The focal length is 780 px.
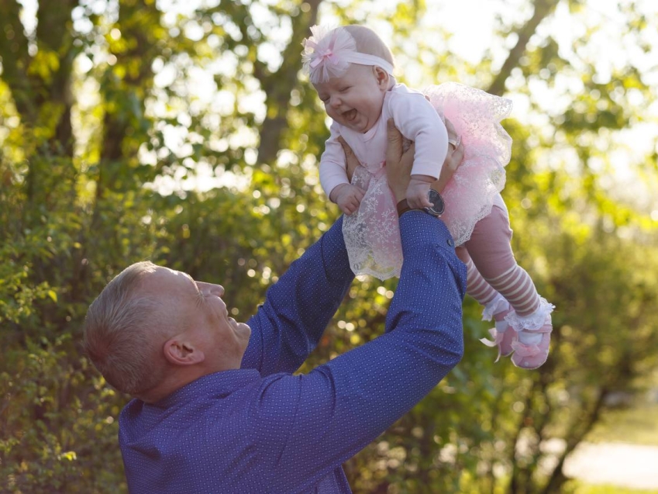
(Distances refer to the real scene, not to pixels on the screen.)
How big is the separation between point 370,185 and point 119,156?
17.6ft

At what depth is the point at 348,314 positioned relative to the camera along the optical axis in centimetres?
412

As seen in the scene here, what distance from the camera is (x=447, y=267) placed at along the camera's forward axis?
1866mm

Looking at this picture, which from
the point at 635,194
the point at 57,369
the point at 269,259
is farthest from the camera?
the point at 635,194

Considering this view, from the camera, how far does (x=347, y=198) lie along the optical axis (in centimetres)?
228

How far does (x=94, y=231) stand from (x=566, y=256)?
6.51 meters

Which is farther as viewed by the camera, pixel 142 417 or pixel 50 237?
pixel 50 237

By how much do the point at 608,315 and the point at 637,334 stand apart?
0.60 m

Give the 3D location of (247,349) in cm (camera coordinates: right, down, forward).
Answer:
(-24, 30, 230)

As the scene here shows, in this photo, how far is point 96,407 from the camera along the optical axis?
318 cm

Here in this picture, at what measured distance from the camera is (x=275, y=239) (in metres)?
4.15

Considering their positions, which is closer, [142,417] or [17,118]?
[142,417]

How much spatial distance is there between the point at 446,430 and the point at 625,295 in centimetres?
492

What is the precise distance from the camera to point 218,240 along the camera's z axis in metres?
4.09

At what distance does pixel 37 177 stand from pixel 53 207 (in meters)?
0.17

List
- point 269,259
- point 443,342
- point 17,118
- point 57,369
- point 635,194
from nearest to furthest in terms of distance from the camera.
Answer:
point 443,342 < point 57,369 < point 269,259 < point 17,118 < point 635,194

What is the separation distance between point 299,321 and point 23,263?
3.94ft

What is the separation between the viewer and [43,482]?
9.18ft

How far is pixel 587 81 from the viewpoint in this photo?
26.2 ft

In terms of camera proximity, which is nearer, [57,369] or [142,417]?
[142,417]

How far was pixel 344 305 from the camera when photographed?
4062 mm

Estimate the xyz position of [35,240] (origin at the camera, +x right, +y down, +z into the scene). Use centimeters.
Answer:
(-106, -3, 282)

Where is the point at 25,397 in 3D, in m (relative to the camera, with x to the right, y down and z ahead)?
(-1.14, 0.56, 2.93)
